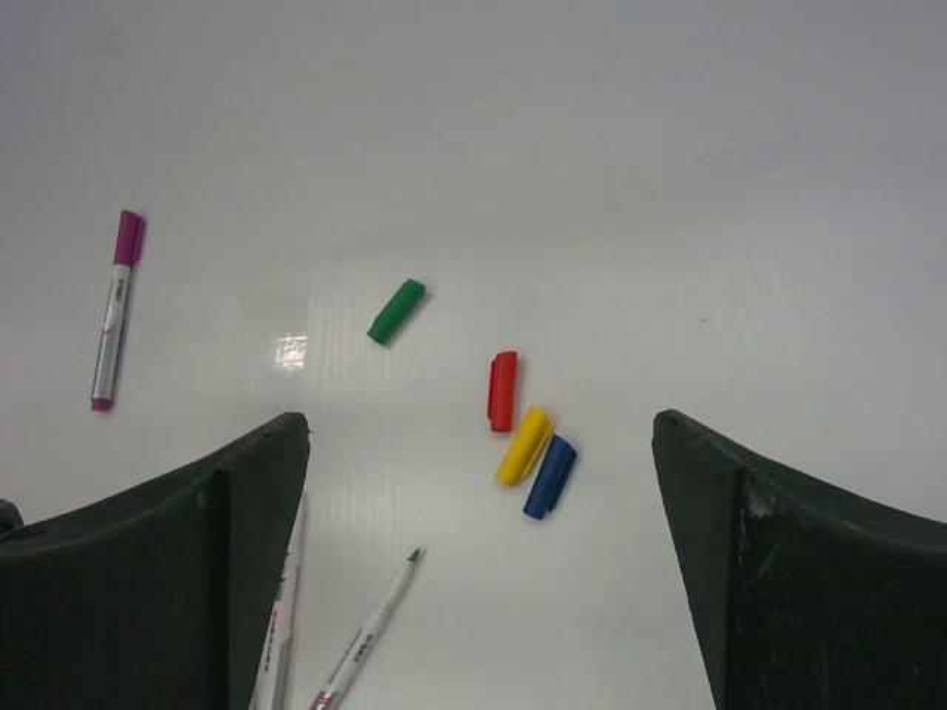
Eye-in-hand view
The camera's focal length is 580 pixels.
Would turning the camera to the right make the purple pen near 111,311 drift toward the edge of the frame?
yes
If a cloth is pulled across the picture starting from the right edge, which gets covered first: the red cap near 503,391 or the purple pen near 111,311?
the red cap
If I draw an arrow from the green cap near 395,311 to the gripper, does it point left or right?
right
